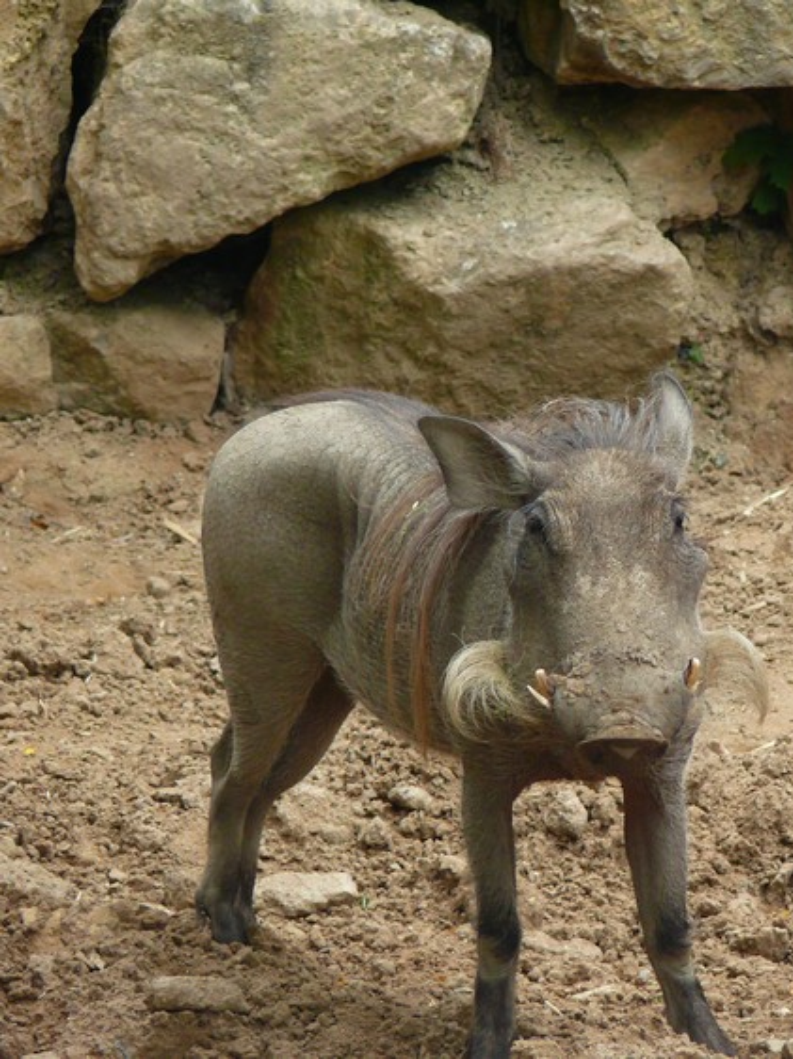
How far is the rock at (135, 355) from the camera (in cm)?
1473.8
